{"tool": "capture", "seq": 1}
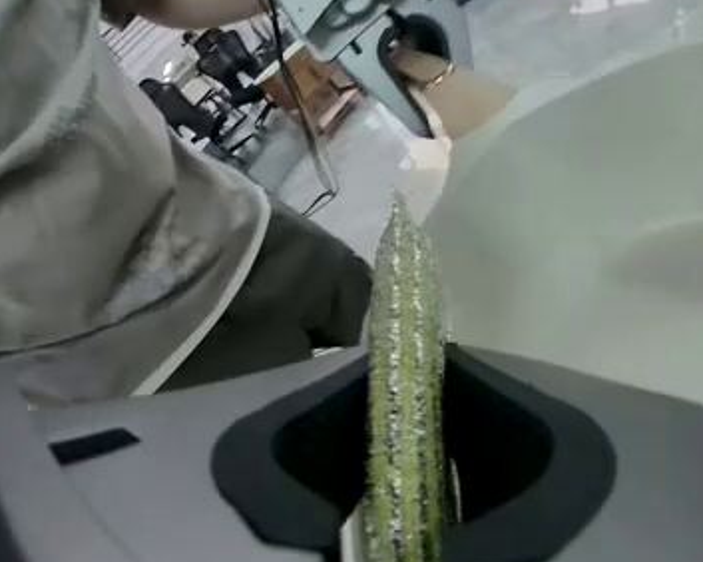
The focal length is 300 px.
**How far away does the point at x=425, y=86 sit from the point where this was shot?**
184 mm

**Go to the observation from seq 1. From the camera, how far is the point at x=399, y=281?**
88 mm

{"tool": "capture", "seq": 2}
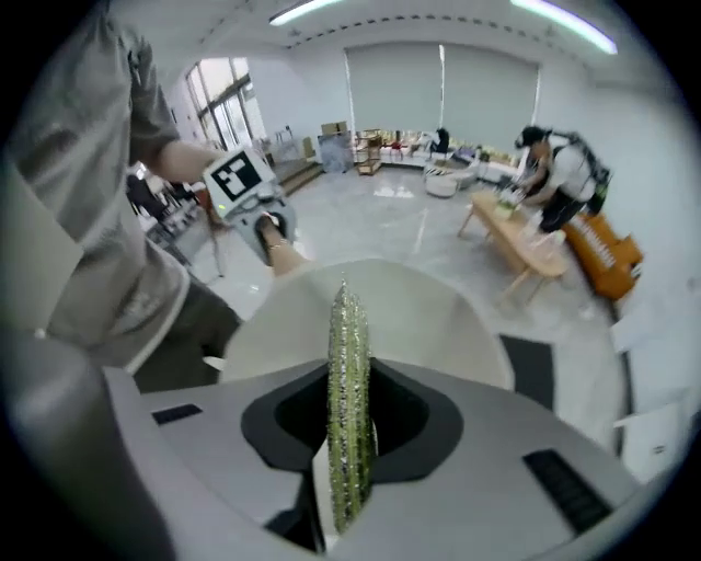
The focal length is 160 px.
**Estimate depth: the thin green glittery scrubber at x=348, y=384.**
71 mm

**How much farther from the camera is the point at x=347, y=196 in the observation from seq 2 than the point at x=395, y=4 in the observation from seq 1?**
2263 mm

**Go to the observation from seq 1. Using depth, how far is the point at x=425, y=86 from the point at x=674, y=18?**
2162 mm

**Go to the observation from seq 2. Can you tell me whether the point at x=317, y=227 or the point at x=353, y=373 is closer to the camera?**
the point at x=353, y=373

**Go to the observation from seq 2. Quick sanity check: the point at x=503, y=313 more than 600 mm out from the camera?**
yes

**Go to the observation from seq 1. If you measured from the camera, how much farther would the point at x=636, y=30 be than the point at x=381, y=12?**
671 mm

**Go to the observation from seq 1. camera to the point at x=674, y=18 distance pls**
643 mm

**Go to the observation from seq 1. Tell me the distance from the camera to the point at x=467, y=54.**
174 mm

